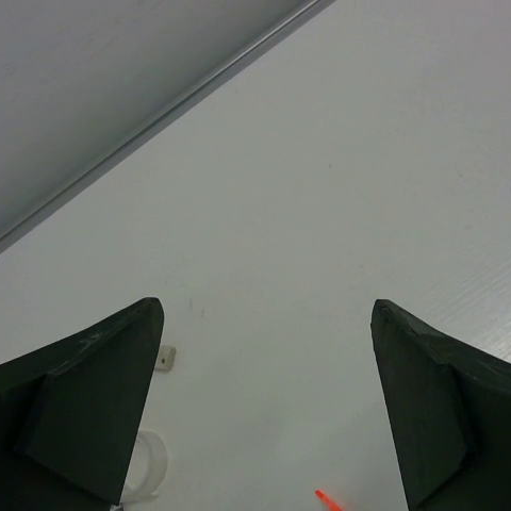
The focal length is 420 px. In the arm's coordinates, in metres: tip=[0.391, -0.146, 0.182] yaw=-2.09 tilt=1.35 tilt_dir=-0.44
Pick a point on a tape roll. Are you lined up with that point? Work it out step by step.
Tape roll: at (148, 446)
Spot straight below the gripper: (355, 386)
Error right in the image ≈ -0.165 m
Error up in the image ≈ -0.039 m
Image right, in the arm's axes = (cos(yaw), sin(yaw)) = (cos(-2.09), sin(-2.09)) = (-0.496, -0.868)
Image up, in the arm's axes = (-sin(yaw), cos(yaw)) = (0.868, -0.496)
Move = error right · image right + error up · image up = -0.165 · (-0.496, -0.868) + (-0.039) · (0.868, -0.496) = (0.048, 0.163) m
New position = tip + move = (0.391, -0.146) + (0.048, 0.163) = (0.439, 0.017) m
Length of the move = √(0.048² + 0.163²) = 0.170 m
Lined up (within 0.02 m)? 0.170 ≥ 0.02, so no
